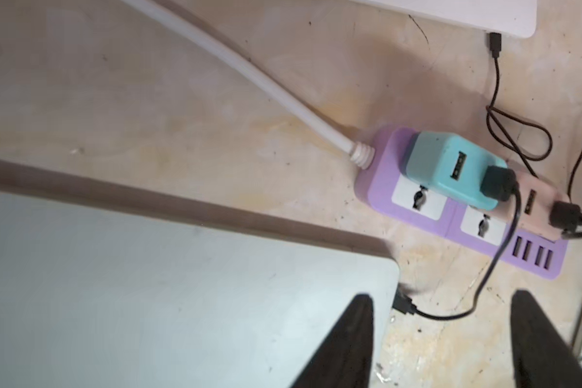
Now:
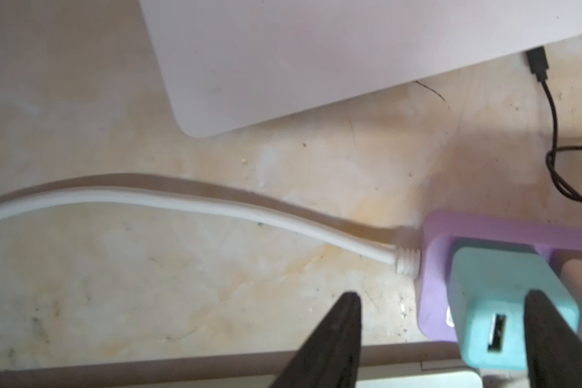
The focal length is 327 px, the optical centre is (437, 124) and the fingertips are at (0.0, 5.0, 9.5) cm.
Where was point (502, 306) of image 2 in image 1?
[464, 146]
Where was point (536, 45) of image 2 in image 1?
[498, 31]
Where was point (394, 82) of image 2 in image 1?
[401, 6]
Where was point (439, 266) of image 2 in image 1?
[396, 153]
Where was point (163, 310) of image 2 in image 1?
[91, 117]
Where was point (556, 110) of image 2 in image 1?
[499, 80]
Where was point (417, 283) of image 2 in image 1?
[366, 173]
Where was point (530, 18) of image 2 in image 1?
[499, 11]
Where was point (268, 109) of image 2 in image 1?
out of view
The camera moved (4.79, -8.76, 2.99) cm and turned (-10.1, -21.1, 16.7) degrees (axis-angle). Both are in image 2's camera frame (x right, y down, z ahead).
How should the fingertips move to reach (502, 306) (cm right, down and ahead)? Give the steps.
Match in image 1: (464, 146)
Lens distortion: small
Without the rotation = (464, 146) rotated by (10.1, 21.1, -16.7) degrees = (591, 59)
Disparity in y = 59 - 306 = -247 px
Pixels from centre = 59 - 124 = -65 px
Depth = (focal length × move down - pixels from centre × move ahead) / disparity = (327 × (-8.76) - (-65) × 2.99) / (-247) = (-2864.52 - (-194.35)) / (-247) = -2670.17 / (-247) = 10.8 cm
Right of the camera ≈ 2.1 cm
Down from the camera ≈ 5.6 cm
Offset = (right, down, depth) - fingertips = (2.1, 5.6, 10.8) - (0.0, 5.0, 9.5) = (2.1, 0.6, 1.3) cm
Would the fingertips close on that exact spot? maybe
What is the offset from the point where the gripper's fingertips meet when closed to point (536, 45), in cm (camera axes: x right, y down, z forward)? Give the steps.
Match in image 1: (498, 31)
Lens distortion: small
Without the rotation = (498, 31) rotated by (10.1, 21.1, -16.7) degrees = (600, -91)
Disparity in y = -91 - 45 = -136 px
Pixels from centre = -91 - 124 = -215 px
Depth = (focal length × move down - pixels from centre × move ahead) / disparity = (327 × (-8.76) - (-215) × 2.99) / (-136) = (-2864.52 - (-642.85)) / (-136) = -2221.67 / (-136) = 16.3 cm
Right of the camera ≈ 4.9 cm
Down from the camera ≈ -3.7 cm
Offset = (right, down, depth) - fingertips = (4.9, -3.7, 16.3) - (0.0, 5.0, 9.5) = (4.9, -8.7, 6.8) cm
Would the fingertips close on that exact spot? no
